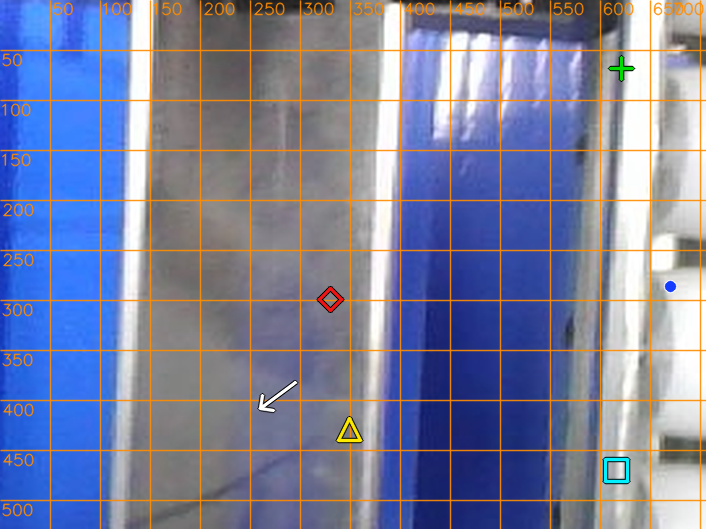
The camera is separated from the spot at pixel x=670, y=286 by 216 millimeters.
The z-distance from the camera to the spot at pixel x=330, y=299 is 206 millimeters.
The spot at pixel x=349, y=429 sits 208 millimeters from the camera.
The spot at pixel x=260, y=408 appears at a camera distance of 206 millimeters.
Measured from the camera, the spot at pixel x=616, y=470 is 218 millimeters away.
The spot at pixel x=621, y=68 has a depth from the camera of 216 millimeters.
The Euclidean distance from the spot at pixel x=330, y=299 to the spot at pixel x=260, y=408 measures 21 millimeters.
